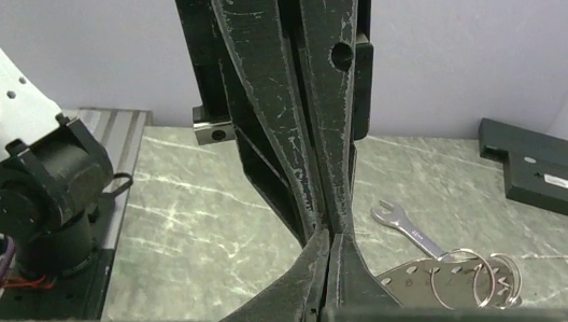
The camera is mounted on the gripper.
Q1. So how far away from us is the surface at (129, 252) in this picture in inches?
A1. 20.4

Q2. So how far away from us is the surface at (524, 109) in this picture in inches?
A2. 31.7

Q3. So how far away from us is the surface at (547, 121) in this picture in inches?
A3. 32.6

